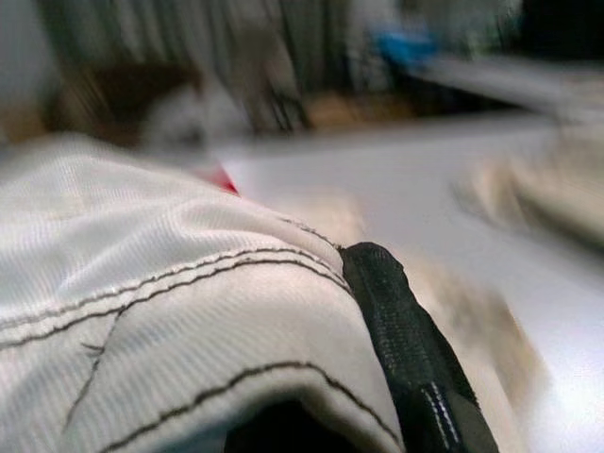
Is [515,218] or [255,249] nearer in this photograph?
[255,249]

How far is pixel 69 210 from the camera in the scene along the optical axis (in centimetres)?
9.2

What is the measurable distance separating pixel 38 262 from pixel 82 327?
2.5 centimetres

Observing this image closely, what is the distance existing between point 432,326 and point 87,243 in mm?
71

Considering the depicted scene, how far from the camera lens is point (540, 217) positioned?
355 mm

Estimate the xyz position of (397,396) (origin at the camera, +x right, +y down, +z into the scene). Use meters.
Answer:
(0.017, 0.029, 0.063)

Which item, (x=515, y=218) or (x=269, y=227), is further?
(x=515, y=218)

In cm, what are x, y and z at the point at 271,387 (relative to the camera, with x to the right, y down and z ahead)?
(-0.5, 2.7, 6.3)

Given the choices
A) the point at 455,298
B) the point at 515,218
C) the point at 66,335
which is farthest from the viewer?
the point at 515,218

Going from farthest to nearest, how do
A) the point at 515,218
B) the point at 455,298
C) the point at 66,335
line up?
the point at 515,218 → the point at 455,298 → the point at 66,335

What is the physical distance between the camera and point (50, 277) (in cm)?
7.6

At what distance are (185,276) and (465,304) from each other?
0.787ft

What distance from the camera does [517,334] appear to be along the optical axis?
237mm

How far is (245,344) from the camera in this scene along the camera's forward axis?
6.7 cm

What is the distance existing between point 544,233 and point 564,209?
2.9 cm

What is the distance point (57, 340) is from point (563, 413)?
0.254 meters

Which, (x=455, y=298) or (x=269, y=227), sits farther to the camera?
(x=455, y=298)

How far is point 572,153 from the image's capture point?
0.450 meters

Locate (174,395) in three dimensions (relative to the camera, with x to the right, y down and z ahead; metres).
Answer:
(-0.022, 0.030, 0.065)

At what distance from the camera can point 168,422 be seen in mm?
64

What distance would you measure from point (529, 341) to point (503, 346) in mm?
44

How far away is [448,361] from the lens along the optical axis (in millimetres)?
64

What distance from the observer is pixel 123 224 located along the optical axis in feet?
0.264
